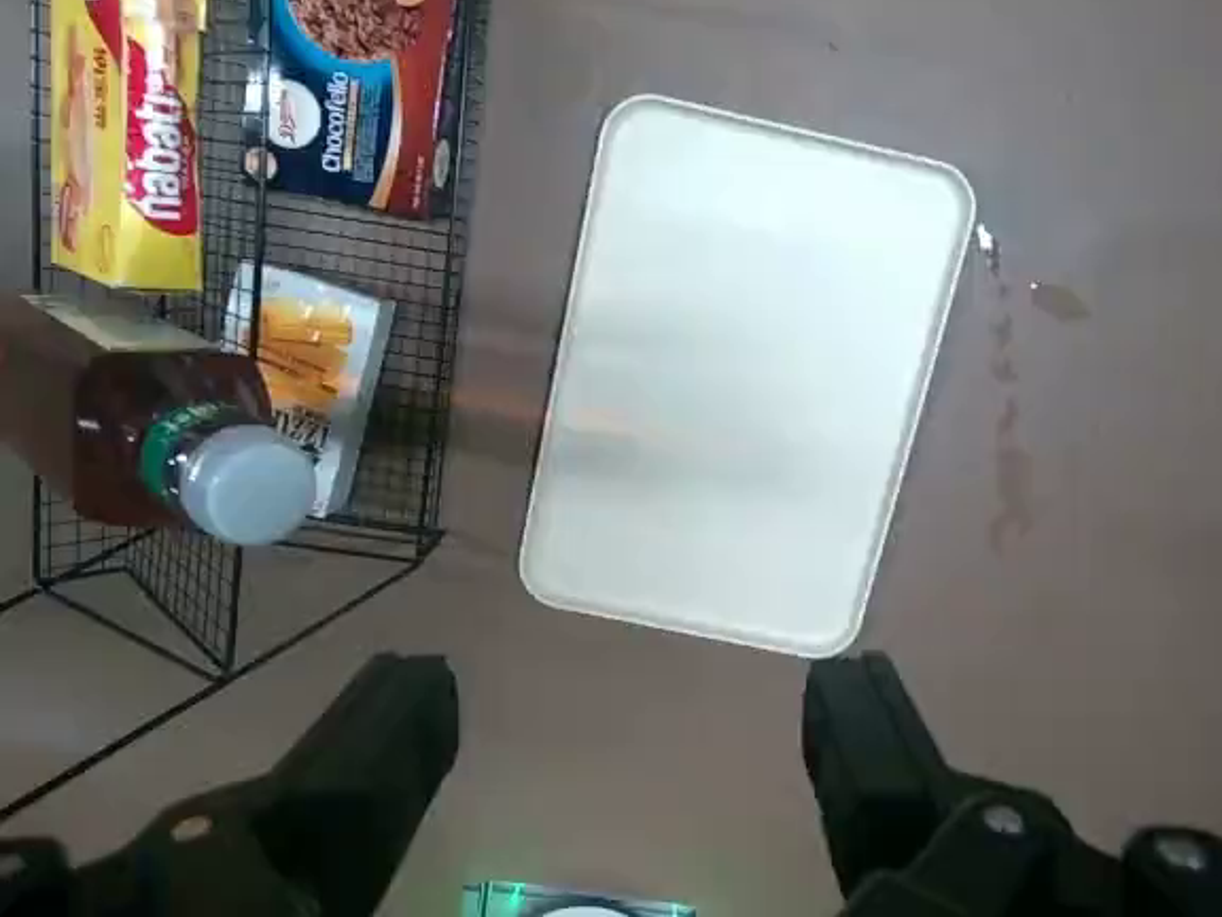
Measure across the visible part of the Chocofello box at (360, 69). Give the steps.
Actual span ≈ 10.8 cm
Edges: (273, 56), (449, 84)
Span in the image = sqrt((449 - 273)^2 + (84 - 56)^2) = 178 px
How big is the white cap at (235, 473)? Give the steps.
Actual span ≈ 4.2 cm
Edges: (203, 441), (292, 530)
Span in the image = sqrt((292 - 203)^2 + (530 - 441)^2) = 126 px
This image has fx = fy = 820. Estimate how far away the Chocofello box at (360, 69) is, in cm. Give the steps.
Distance from the camera = focal length * actual span / span in the image = 820 * 10.8 / 178 = 49.8 cm
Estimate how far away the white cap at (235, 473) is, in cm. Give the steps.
Distance from the camera = focal length * actual span / span in the image = 820 * 4.2 / 126 = 27.3 cm
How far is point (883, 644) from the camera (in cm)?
65.1
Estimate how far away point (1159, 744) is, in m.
0.67
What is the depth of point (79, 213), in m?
0.39
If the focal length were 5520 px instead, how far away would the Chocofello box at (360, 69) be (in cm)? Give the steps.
Distance from the camera = focal length * actual span / span in the image = 5520 * 10.8 / 178 = 334.9 cm
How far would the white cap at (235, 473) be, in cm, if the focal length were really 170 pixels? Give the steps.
Distance from the camera = focal length * actual span / span in the image = 170 * 4.2 / 126 = 5.7 cm
